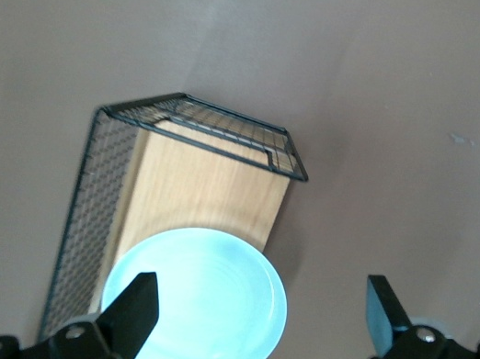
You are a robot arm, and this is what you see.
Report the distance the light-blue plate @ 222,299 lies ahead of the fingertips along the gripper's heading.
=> Looks like 19.9 centimetres.
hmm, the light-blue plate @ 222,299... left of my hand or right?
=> Left, no doubt.
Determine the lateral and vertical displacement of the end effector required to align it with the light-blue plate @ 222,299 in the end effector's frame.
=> The gripper should go 5.7 centimetres to the left and 11.7 centimetres down.
